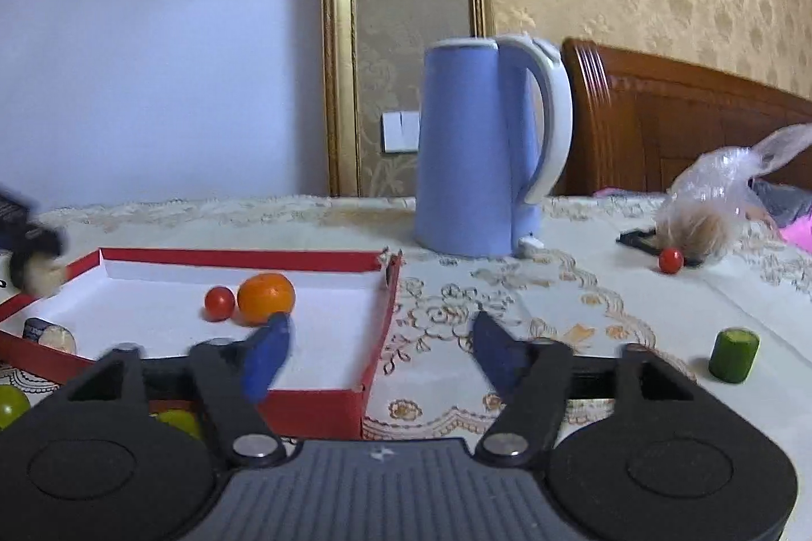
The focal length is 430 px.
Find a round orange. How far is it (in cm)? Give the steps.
Position in the image: (264, 295)
Edges: (239, 308), (293, 285)
Apparent size = sqrt((293 - 239)^2 + (308 - 285)^2) = 59 px
True size ≈ 4.5 cm
Distance from the camera = focal length * true size / apparent size = 430 * 4.5 / 59 = 32.8 cm
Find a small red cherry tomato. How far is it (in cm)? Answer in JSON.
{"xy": [219, 300], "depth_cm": 31.3}
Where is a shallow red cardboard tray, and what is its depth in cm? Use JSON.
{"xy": [299, 413], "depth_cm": 18.6}
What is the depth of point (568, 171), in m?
1.056
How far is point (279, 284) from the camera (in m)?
0.311
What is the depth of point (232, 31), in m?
0.954
